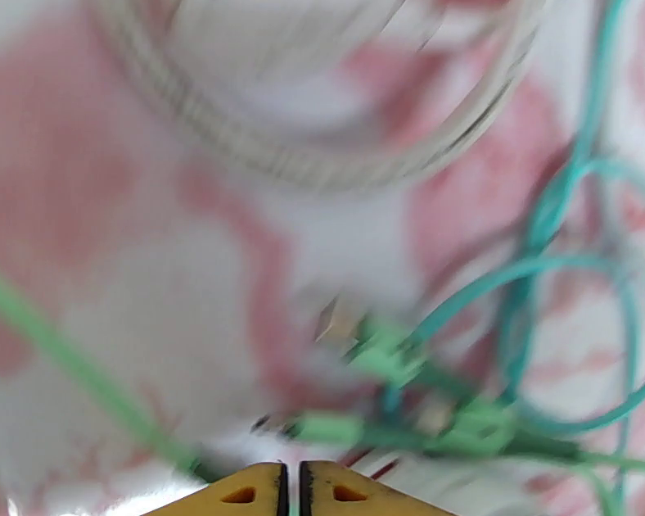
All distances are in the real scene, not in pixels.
[INFO] point-to-point distance pixel (37, 255)–pixel (239, 129): 4.2 cm
[INFO] lens-to-pixel (611, 21) distance: 13.4 cm
[INFO] depth of pixel (239, 129): 9.5 cm
[INFO] pixel (155, 346) distance to camera: 9.6 cm
[INFO] pixel (37, 255) depth: 8.5 cm
